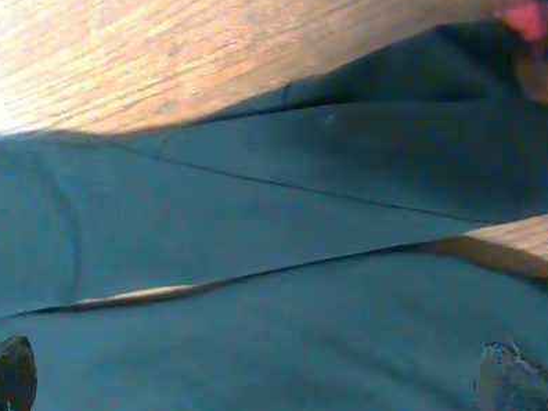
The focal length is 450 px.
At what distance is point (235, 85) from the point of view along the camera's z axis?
0.240m

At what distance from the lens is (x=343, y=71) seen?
220 millimetres

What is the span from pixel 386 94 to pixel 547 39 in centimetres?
6.3

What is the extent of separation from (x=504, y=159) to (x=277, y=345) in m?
0.130

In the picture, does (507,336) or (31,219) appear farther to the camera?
(31,219)

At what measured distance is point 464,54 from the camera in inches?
7.81

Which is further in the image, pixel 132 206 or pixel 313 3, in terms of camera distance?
pixel 132 206

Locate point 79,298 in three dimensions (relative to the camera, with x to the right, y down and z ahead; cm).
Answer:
(-11.4, 5.4, 25.8)

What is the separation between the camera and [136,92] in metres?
0.260

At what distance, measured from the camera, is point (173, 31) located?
0.256 m

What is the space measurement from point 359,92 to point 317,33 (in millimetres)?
41

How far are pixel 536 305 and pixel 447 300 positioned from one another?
0.108 ft

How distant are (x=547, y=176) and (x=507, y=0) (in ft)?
0.235

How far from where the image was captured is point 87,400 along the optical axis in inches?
9.75

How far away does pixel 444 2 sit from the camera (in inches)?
8.27

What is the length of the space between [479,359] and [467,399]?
0.018 meters

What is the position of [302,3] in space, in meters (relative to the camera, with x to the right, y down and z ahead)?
(0.014, -0.104, 0.233)

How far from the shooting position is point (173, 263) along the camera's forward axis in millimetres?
241

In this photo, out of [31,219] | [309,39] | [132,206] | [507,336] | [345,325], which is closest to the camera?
[507,336]

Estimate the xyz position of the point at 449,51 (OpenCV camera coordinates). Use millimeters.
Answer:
(77, -67, 200)

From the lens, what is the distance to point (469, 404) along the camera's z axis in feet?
0.624

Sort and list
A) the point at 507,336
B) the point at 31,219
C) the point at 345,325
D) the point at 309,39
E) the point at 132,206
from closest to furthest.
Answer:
the point at 507,336
the point at 345,325
the point at 309,39
the point at 132,206
the point at 31,219

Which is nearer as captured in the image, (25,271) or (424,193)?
(424,193)
